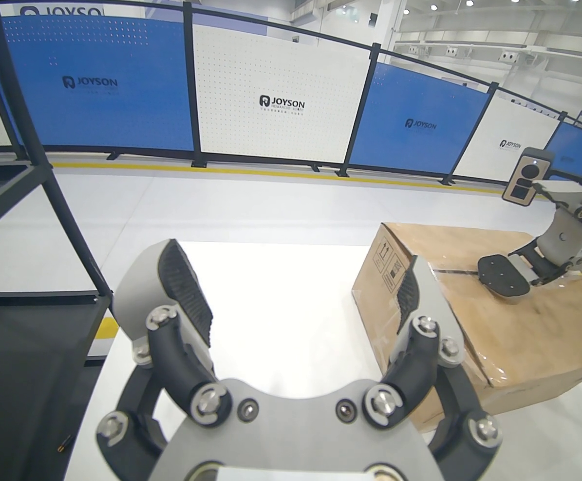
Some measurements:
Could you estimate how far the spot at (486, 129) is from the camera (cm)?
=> Estimated at 256.9 cm.
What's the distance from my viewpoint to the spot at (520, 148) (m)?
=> It's about 2.790 m away.
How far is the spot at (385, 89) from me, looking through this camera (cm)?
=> Maybe 217.0 cm.
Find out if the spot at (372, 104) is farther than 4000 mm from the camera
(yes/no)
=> no
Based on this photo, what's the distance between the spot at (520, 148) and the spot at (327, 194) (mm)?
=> About 2838 mm.
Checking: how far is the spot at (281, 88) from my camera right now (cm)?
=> It's about 201.9 cm away.
